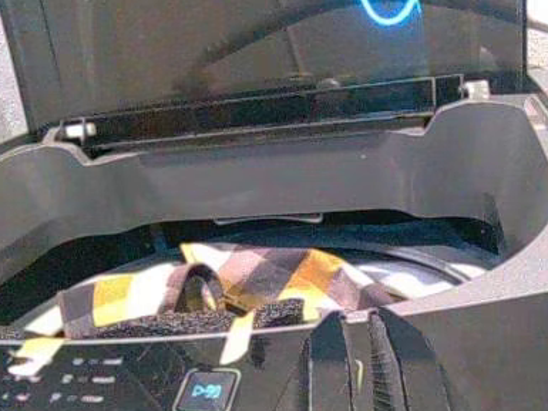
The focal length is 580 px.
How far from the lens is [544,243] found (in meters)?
0.21

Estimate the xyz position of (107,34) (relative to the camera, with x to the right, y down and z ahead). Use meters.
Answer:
(-0.139, -0.143, 0.499)

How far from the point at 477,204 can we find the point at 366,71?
138 mm

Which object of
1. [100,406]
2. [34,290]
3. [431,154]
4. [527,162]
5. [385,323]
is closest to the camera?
[385,323]

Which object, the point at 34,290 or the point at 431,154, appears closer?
the point at 431,154

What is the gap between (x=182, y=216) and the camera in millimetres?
503

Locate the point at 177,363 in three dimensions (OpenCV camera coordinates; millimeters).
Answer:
(-32, 53, 190)

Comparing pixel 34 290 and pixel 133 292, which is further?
pixel 34 290

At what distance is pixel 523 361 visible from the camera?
16.0 centimetres

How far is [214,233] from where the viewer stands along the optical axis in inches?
20.05

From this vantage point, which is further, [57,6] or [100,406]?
[57,6]

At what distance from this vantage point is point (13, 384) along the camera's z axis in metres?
0.20

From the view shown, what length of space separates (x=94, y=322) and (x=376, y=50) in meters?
0.29

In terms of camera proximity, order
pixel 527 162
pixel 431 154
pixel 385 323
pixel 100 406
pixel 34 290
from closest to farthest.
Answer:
pixel 385 323, pixel 100 406, pixel 527 162, pixel 431 154, pixel 34 290

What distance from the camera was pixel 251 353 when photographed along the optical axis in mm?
186

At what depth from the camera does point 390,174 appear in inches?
16.95

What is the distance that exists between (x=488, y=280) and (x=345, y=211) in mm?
260

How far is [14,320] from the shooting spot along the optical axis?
1.530ft

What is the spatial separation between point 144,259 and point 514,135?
1.091 ft

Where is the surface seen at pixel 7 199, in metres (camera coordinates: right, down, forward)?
(-0.214, -0.004, 0.473)

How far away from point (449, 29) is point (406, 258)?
171 millimetres

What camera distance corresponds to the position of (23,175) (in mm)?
489

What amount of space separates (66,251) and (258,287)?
175 millimetres
